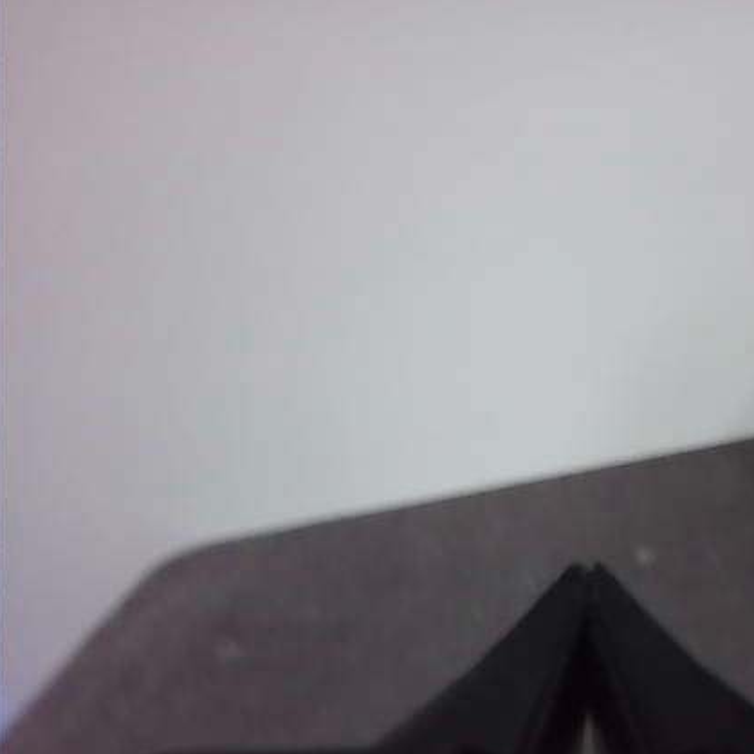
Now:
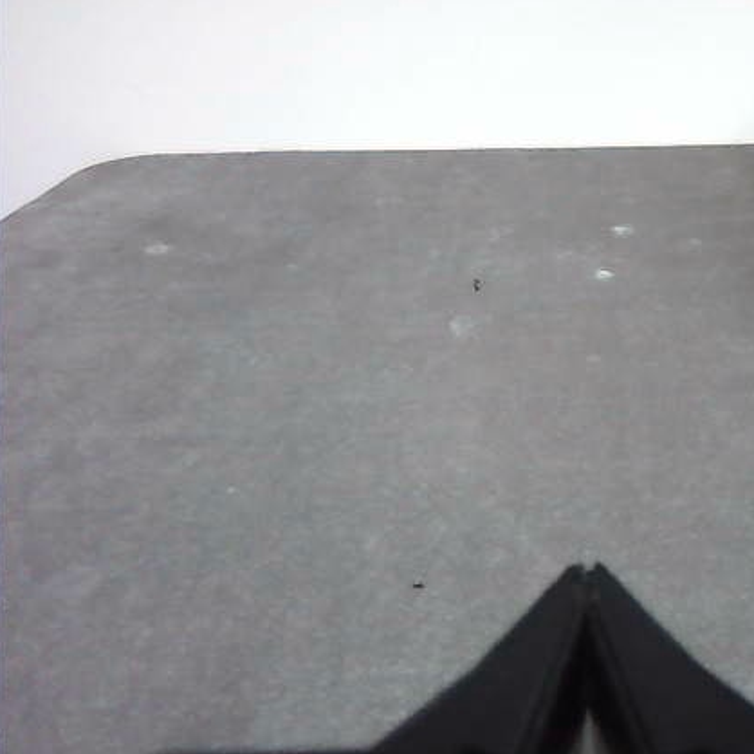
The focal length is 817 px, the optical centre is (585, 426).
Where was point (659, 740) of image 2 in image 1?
on the gripper
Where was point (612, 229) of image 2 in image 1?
[636, 558]
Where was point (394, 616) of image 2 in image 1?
out of view
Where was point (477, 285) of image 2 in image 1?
hidden
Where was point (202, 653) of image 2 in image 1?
out of view
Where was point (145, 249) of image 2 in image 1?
[217, 654]
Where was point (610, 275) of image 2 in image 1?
hidden
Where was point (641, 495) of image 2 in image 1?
out of view
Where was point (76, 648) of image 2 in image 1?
out of view
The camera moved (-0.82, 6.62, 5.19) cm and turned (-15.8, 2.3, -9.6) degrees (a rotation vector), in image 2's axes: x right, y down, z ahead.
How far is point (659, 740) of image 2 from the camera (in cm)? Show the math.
Same point in image 1: it moves with the camera, so can't triangulate
Depth ≈ 7.9 cm
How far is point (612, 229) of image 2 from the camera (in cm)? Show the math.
Same point in image 1: (636, 558)
Lens distortion: small
Without the rotation = (636, 558) rotated by (15.8, -2.3, 9.6) degrees = (599, 336)
Parallax in y = 336 − 229 = 107 px
Pixels from centre = 336 − 426 = -90 px
Depth = (focal length × move down − pixels from centre × move ahead) ÷ parallax = (817 × 6.62 − (-90) × 5.19) ÷ 107 = (5408.54 − (-467.1)) ÷ 107 = 5875.64 ÷ 107 = 54.9 cm
